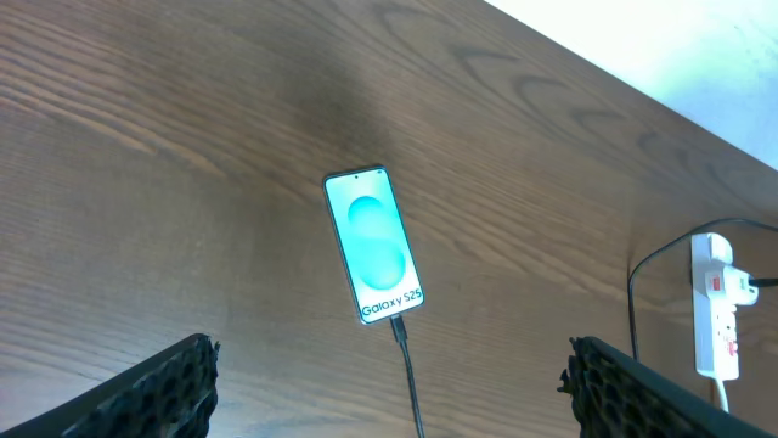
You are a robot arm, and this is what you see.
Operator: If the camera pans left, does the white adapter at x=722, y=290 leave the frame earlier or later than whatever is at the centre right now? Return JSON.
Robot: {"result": "earlier"}
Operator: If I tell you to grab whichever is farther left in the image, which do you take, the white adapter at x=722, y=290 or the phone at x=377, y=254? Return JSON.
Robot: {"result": "the phone"}
